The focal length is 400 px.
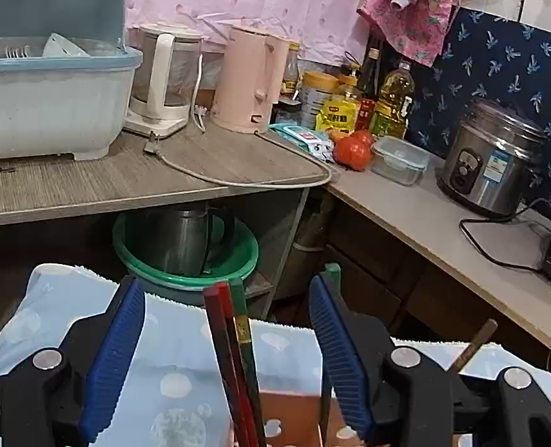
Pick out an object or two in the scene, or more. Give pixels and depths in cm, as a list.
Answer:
- blue dish box (11, 81): 42.8 cm
- blue patterned cloth (154, 404): 34.0 cm
- grey table (121, 179): 59.1 cm
- green basin (235, 262): 91.8 cm

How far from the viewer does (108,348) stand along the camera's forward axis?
0.085m

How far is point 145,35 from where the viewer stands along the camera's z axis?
27.37 inches

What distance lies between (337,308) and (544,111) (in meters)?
1.202

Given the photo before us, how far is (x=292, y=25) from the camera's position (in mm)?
1053

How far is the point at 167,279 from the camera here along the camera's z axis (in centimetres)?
77.4

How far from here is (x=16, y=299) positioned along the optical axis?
0.725 metres

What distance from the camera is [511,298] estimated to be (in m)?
0.624

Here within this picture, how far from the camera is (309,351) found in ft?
1.458

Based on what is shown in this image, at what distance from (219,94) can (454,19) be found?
839mm

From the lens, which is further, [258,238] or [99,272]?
[258,238]

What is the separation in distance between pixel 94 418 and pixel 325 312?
68 mm

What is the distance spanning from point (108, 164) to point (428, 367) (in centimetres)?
63.8

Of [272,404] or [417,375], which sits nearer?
[417,375]

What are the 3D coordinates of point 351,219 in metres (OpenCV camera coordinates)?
(0.191, -0.008, 0.984)

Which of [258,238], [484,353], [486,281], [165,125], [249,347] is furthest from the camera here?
[258,238]

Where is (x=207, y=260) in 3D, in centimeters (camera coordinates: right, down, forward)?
(-16.0, 8.9, 93.6)

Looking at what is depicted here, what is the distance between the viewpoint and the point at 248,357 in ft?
0.677
